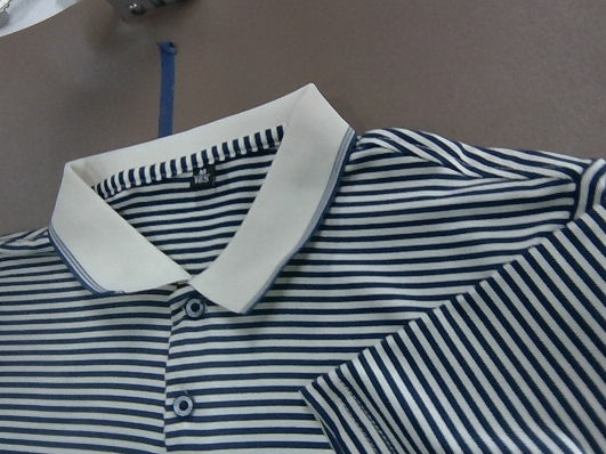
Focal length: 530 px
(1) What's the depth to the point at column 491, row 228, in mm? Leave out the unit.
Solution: 240
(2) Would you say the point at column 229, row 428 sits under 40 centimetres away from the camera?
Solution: Yes
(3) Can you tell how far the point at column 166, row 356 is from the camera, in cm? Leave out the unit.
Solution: 28.0
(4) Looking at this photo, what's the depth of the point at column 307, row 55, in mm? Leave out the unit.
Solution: 315
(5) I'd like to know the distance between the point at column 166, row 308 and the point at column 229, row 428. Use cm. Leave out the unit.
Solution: 7.4
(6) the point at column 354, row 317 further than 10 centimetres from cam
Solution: Yes
